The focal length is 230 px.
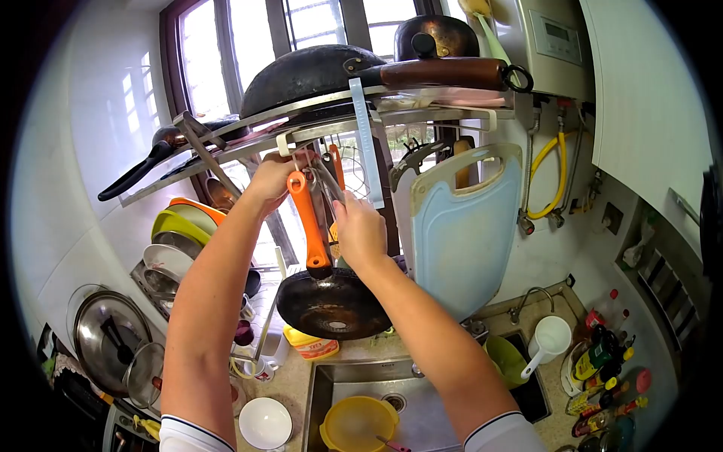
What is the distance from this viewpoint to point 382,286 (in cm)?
31.6

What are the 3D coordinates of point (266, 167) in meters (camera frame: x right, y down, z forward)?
(-0.156, -0.086, 0.330)

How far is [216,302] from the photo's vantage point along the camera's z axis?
21.9 cm

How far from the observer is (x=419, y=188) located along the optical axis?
0.257 metres

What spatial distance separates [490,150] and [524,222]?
0.367m

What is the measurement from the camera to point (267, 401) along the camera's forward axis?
526 millimetres

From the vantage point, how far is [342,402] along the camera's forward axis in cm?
67.0

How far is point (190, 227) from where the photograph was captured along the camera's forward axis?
1.346 ft

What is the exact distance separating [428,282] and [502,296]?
588 mm

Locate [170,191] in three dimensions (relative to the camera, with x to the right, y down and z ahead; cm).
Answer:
(-76.9, -12.1, 66.3)

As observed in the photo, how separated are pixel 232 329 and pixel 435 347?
0.257 metres

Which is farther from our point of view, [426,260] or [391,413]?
[391,413]

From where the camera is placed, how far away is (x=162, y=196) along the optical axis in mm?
665

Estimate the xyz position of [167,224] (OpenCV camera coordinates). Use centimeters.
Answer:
(-47.2, 0.4, 39.9)

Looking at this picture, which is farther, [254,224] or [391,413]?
[391,413]

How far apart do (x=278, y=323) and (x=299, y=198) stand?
76.8cm

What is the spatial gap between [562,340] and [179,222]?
116.3 centimetres

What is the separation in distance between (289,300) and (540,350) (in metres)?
0.740

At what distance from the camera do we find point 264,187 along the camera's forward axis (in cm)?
31.4

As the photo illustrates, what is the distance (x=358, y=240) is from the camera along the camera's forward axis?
13.37 inches
